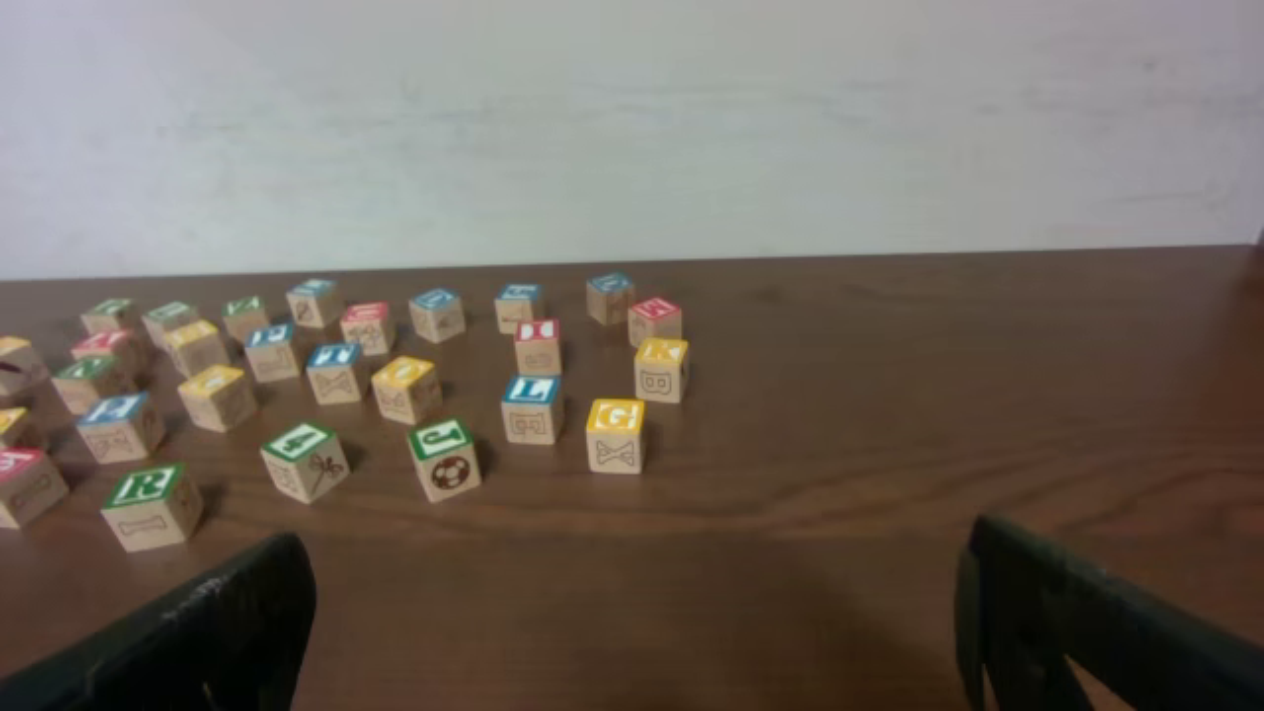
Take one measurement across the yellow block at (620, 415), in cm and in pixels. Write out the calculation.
True span ~ 2.9 cm
Edge pixels: (591, 415), (642, 415)
Span in pixels = 642 - 591 = 51 px
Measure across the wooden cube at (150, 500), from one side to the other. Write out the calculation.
True span ~ 4.0 cm
Edge pixels: (144, 471), (161, 546)
Span in pixels = sqrt((161 - 144)**2 + (546 - 471)**2) = 77 px
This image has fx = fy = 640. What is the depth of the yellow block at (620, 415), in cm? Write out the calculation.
Depth = focal length * true span / span in pixels = 640 * 2.9 / 51 = 36.4 cm
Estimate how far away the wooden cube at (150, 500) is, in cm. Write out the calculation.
Depth = focal length * true span / span in pixels = 640 * 4.0 / 77 = 33.2 cm
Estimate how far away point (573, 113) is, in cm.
55.6
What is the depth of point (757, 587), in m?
0.291
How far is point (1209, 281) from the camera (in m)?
0.523
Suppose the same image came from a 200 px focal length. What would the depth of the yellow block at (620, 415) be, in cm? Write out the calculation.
Depth = focal length * true span / span in pixels = 200 * 2.9 / 51 = 11.4 cm
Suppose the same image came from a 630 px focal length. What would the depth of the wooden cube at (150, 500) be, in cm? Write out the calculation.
Depth = focal length * true span / span in pixels = 630 * 4.0 / 77 = 32.7 cm
